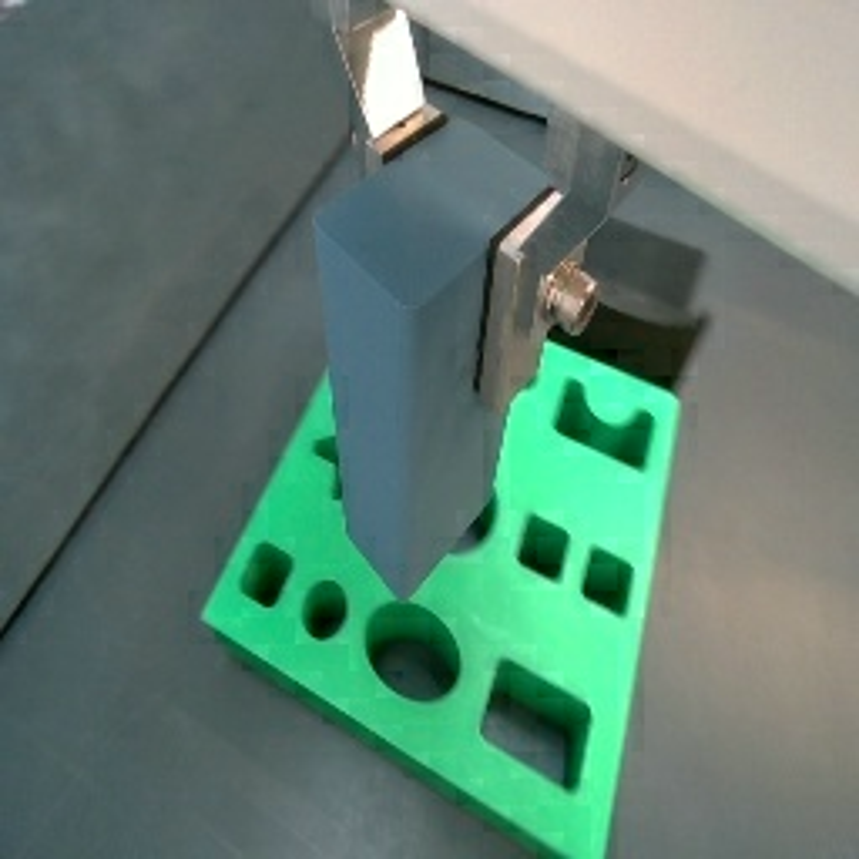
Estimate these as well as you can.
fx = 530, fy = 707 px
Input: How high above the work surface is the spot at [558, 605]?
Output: 1.9 in
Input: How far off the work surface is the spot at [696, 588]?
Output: 0.0 in
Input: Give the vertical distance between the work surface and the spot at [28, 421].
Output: 2.1 in
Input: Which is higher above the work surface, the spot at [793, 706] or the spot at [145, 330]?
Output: The spot at [145, 330]
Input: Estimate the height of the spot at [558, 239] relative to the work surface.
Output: 10.2 in
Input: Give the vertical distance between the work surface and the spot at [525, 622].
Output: 1.9 in
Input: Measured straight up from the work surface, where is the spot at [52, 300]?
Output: 3.1 in
